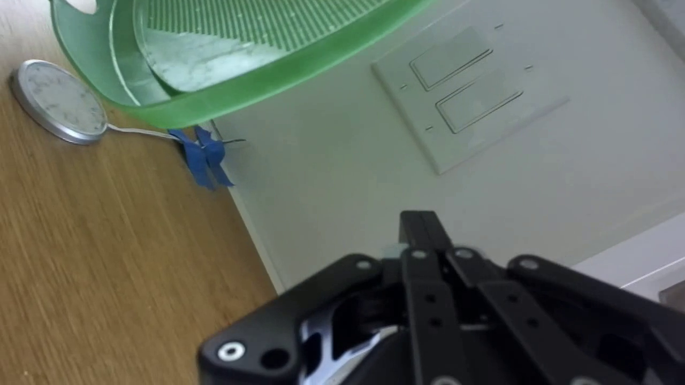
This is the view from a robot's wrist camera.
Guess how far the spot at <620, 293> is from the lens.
The spot at <620, 293> sits about 0.106 metres away.
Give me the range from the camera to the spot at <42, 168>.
Approximately 0.204 metres.
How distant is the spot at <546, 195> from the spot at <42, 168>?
I'd say 0.339 metres.
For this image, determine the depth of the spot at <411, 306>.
The depth is 0.093 metres.
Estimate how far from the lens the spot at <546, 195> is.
Approximately 0.317 metres.
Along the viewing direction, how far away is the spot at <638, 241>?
Approximately 0.279 metres.
